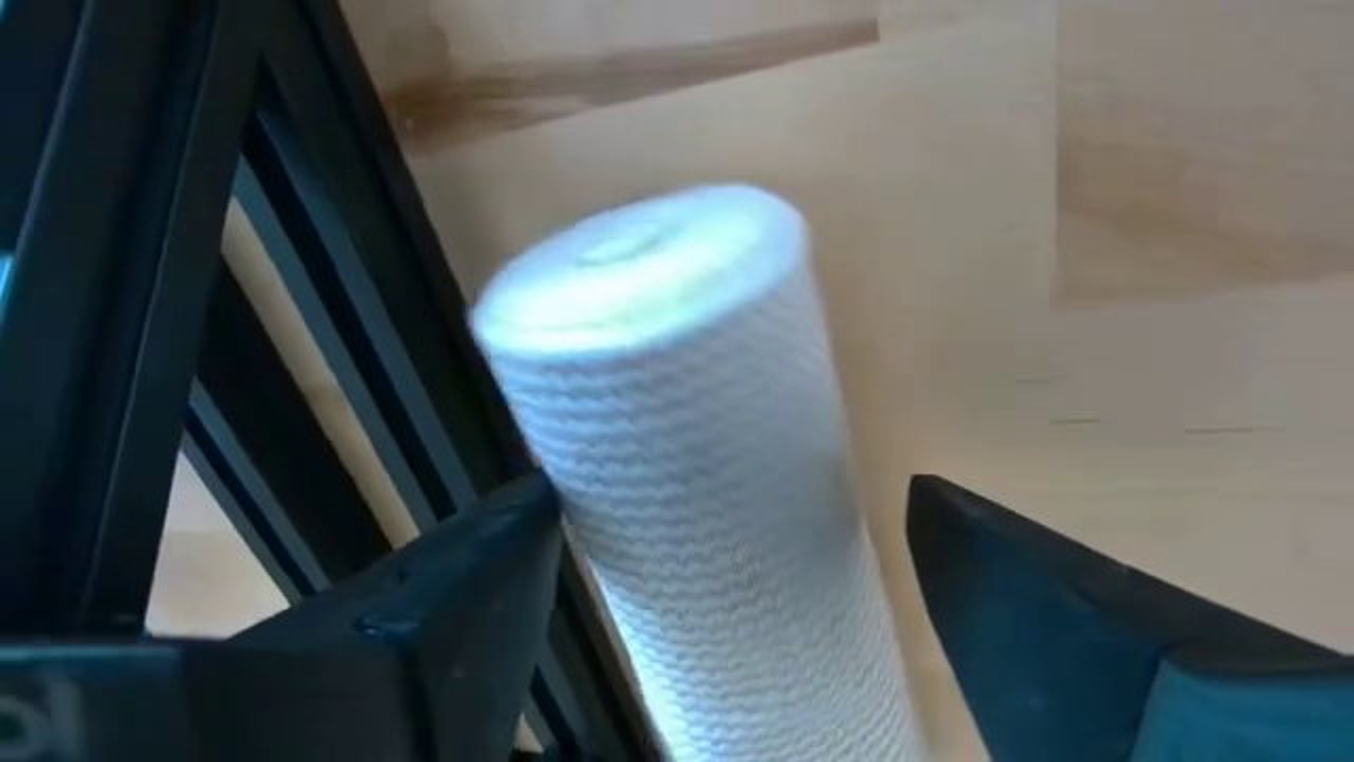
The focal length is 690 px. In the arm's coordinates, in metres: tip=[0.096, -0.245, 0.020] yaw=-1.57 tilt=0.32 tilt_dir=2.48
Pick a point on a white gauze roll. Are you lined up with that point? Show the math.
White gauze roll: at (688, 454)
Where the gripper would land: (745, 506)
Gap right in the image ≈ -0.006 m
Gap up in the image ≈ 0.022 m
Image right, in the arm's axes = (cos(yaw), sin(yaw)) = (cos(-1.57), sin(-1.57)) = (0.001, -1.000)
Image up, in the arm's axes = (-sin(yaw), cos(yaw)) = (1.000, 0.001)
Move = gap right × image right + gap up × image up = -0.006 × (0.001, -1.000) + 0.022 × (1.000, 0.001) = (0.022, 0.006) m
Goal = tip + move = (0.096, -0.245) + (0.022, 0.006) = (0.118, -0.239) m
Distance to move = √(0.022² + 0.006²) = 0.023 m
Lined up (within 0.02 m)? 0.023 ≥ 0.02, so no
